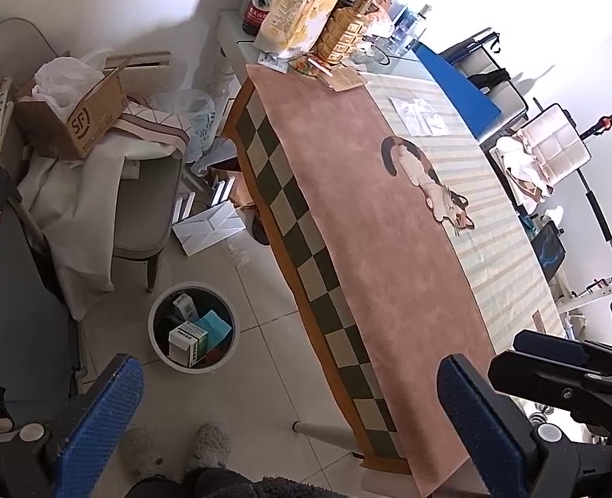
Q: what is distance of the long desk at (379, 230) to the camera
Measure in millimeters. Digits only.
A: 657
Q: what is distance of the trash bin at (192, 328) to the camera
Measure in millimeters. Digits only.
A: 880
Q: what is distance of the yellow snack bag at (302, 3) to the camera
Measure in millimeters. Digits only.
A: 595
